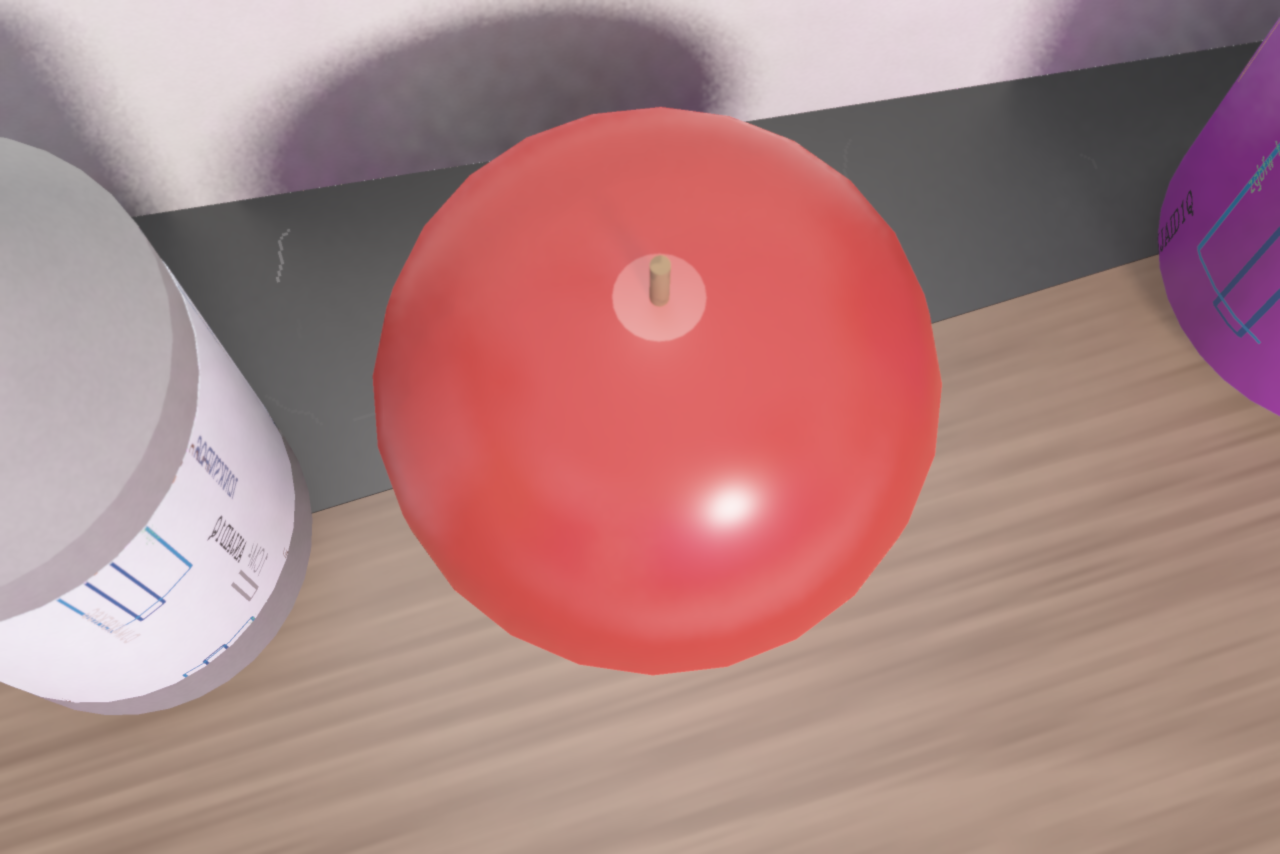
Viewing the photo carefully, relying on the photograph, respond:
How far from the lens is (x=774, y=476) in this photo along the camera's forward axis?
0.681 feet

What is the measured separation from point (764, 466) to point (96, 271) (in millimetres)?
80

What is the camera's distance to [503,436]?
20.9cm

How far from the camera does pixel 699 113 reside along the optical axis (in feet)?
0.763

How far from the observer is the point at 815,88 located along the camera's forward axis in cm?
28.8

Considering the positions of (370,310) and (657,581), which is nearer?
(657,581)

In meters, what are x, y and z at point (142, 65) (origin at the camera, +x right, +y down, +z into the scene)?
(-0.071, -0.052, 0.245)

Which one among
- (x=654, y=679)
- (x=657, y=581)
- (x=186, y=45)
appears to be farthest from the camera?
(x=654, y=679)

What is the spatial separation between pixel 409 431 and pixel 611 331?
0.106 feet

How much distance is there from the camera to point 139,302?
0.190 meters

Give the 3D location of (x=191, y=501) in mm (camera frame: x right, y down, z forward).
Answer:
(-55, 9, 208)

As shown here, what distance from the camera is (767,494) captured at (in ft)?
0.681

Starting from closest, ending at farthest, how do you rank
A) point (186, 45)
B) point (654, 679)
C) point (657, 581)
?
point (657, 581) < point (186, 45) < point (654, 679)

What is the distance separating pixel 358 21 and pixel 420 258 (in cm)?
4.1

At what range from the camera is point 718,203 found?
213 millimetres

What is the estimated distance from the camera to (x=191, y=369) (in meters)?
0.200

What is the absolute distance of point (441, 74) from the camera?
0.860 ft

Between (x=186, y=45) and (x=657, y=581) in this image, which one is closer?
(x=657, y=581)

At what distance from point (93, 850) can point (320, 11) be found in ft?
0.427

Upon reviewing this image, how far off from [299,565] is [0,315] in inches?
3.93

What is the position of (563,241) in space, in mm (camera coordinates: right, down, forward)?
(-9, -23, 211)

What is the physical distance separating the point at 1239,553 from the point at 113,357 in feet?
0.587
